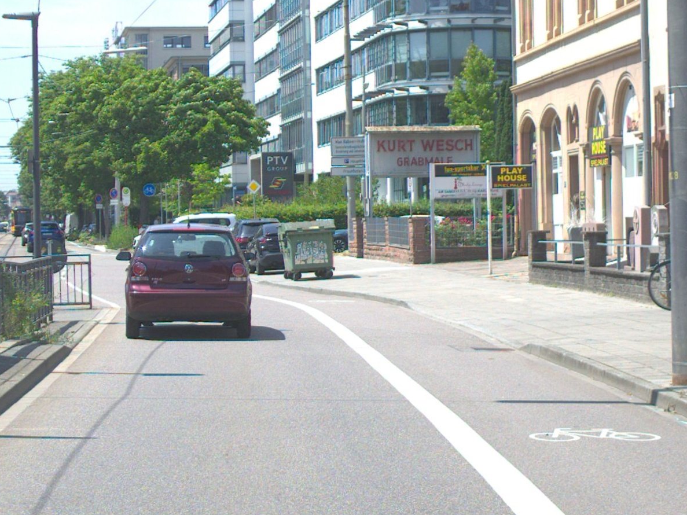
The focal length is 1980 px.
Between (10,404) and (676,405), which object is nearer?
(10,404)

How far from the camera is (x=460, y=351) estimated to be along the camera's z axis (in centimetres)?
2314

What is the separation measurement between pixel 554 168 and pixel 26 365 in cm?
4011

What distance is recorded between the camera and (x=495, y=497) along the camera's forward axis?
11.0 m

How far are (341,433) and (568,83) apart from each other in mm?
39657

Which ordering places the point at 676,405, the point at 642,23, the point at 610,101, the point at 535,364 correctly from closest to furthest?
the point at 676,405
the point at 535,364
the point at 642,23
the point at 610,101

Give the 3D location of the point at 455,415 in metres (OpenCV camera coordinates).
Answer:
(0.88, 1.22, 15.52)

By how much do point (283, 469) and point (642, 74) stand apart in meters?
33.8

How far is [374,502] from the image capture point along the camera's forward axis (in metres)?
10.7

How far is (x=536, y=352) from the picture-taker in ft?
76.8

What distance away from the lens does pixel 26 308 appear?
22.2 meters

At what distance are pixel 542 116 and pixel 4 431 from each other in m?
43.6

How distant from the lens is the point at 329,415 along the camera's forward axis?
15.4 m

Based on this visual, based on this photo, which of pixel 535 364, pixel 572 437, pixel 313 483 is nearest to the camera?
pixel 313 483

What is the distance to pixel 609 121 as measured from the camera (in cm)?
4848

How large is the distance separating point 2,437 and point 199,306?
10.4 m

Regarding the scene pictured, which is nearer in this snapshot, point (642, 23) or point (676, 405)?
point (676, 405)

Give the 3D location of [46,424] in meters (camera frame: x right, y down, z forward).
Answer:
(-2.20, 1.23, 14.63)

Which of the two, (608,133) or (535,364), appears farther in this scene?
(608,133)

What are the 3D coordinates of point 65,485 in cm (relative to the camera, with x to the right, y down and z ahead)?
(-158, 129, 1123)

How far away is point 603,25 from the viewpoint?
4790 cm

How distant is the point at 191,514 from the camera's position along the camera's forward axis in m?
10.3

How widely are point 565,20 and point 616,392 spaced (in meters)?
36.3
